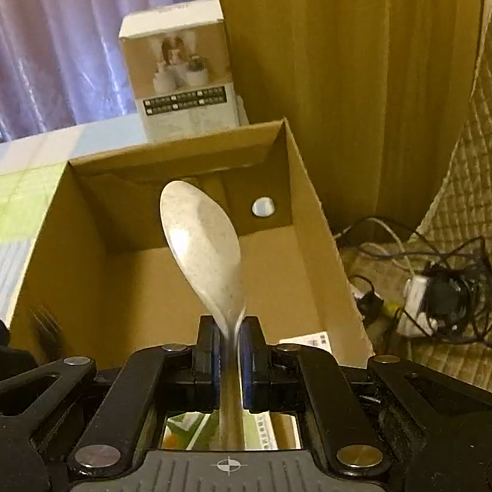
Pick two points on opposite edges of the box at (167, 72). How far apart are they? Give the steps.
True size ≈ 12.8 cm
Edges: (130, 79), (229, 61)
Size in pixels = √((229 − 130)² + (79 − 61)²) = 101 px
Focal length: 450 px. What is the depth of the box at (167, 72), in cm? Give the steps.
Depth = focal length × true size ÷ size in pixels = 450 × 12.8 ÷ 101 = 57.0 cm
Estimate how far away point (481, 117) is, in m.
0.663
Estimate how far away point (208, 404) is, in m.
0.092
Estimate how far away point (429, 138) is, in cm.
84.8
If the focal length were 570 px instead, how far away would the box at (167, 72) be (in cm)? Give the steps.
Depth = focal length × true size ÷ size in pixels = 570 × 12.8 ÷ 101 = 72.2 cm
